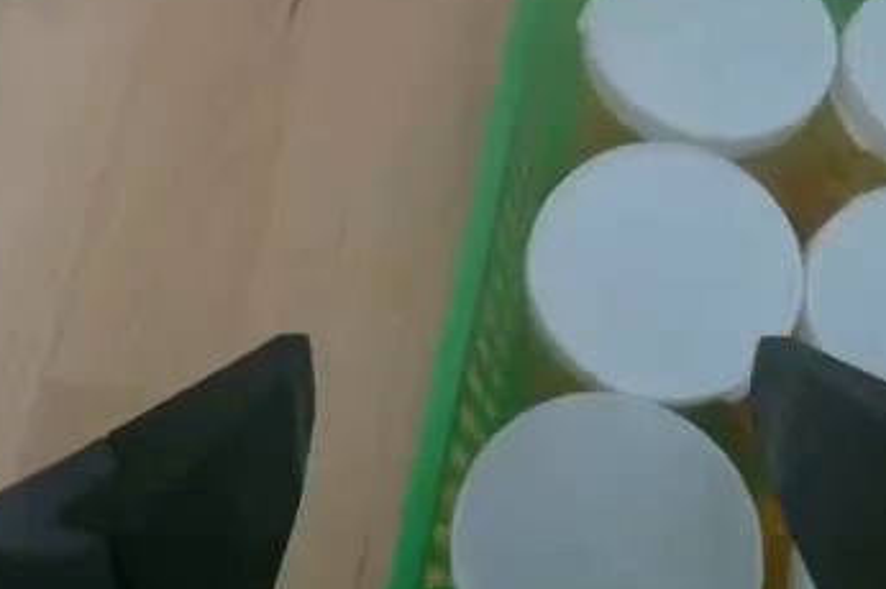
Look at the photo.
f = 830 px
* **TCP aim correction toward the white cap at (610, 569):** Right by 1.3 cm, down by 2.9 cm
